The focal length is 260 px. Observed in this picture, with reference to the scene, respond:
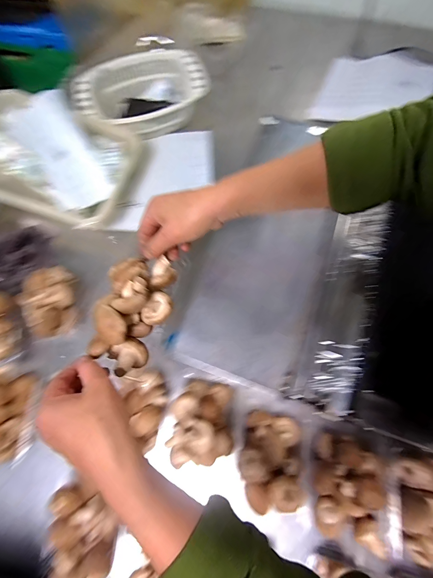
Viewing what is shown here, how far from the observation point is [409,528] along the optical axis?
41.2 centimetres

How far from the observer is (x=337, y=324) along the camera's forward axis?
15.16 inches

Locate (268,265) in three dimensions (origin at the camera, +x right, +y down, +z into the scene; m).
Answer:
(0.082, -0.037, 0.413)

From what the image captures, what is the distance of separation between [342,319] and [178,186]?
1.727 feet

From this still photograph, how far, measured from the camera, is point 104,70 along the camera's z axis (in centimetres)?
66.8

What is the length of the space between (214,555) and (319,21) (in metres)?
1.258

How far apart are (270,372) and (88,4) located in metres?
1.091

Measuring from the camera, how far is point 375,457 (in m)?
0.441

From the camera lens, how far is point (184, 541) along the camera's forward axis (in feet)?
0.719

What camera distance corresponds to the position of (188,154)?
70.0 centimetres

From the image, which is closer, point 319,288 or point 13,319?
point 319,288

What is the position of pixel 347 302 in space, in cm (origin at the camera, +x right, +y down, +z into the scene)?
(19.7, 2.0, 39.3)

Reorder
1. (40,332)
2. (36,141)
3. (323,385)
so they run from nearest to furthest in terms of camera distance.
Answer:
(323,385) → (40,332) → (36,141)

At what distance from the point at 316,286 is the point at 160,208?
10.17 inches

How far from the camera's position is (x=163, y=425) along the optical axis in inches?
18.80

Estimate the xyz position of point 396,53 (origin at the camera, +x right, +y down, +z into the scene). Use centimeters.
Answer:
(50.0, -65.2, 72.5)

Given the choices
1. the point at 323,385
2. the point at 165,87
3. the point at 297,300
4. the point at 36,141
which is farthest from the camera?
the point at 165,87

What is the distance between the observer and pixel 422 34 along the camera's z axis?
795 millimetres

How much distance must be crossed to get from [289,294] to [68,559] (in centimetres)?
54.7

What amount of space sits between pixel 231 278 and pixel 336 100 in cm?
64.0

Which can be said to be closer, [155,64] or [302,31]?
[155,64]

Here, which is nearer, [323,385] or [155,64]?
[323,385]

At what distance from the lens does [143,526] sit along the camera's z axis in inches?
8.35
